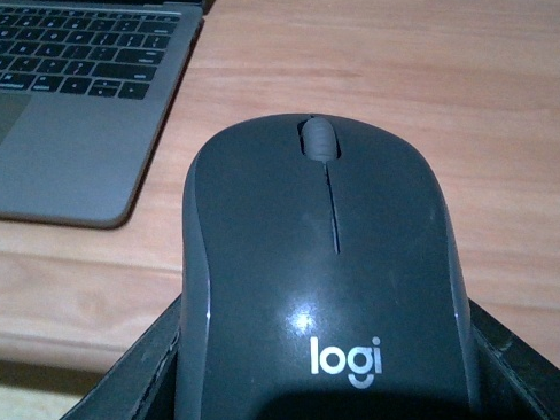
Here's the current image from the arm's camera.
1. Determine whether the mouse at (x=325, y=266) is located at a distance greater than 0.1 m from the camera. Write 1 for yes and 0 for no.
0
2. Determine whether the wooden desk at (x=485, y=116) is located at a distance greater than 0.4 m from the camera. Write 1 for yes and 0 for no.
0
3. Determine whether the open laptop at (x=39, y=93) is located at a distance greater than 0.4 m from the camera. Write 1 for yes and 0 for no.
0
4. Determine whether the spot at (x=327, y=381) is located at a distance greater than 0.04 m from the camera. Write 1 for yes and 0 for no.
1
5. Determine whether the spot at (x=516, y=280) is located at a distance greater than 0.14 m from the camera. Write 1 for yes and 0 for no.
1
